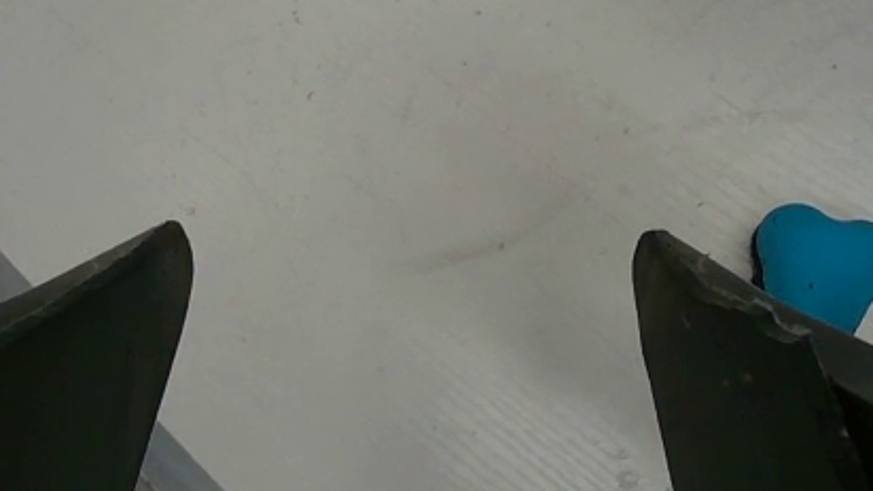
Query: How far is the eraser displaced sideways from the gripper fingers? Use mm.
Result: right 116 mm
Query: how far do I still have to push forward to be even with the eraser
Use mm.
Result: 47 mm
